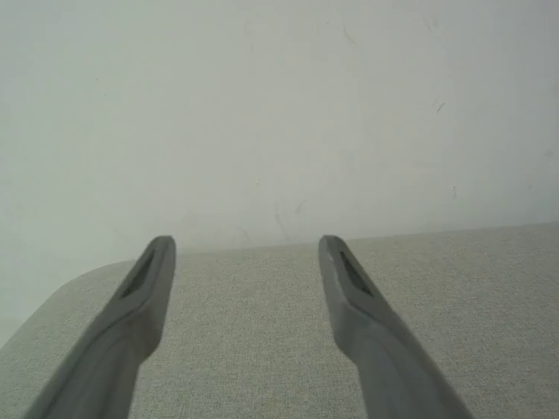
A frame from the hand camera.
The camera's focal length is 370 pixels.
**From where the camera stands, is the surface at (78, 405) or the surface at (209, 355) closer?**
Looks like the surface at (78, 405).

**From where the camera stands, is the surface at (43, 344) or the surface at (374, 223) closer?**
Looks like the surface at (43, 344).

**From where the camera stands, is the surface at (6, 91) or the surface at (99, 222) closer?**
Looks like the surface at (6, 91).

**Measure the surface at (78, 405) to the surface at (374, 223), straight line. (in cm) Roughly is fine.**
That's roughly 55 cm.

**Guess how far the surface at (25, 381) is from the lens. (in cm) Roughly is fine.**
Looks like 29 cm.

